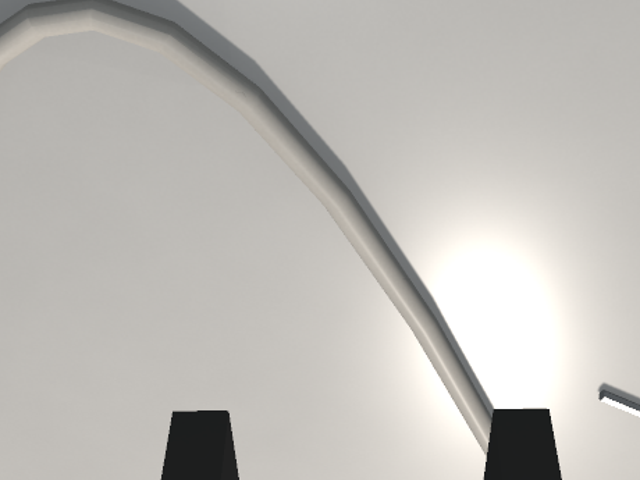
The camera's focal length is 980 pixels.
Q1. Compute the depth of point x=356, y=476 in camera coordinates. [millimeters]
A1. 287

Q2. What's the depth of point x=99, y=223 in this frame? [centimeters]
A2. 23.2

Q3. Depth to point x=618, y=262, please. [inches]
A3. 9.1

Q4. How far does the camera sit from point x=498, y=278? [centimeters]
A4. 23.6

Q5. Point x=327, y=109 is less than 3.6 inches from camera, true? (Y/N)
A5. N

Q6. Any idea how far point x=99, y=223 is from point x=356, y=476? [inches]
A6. 4.3

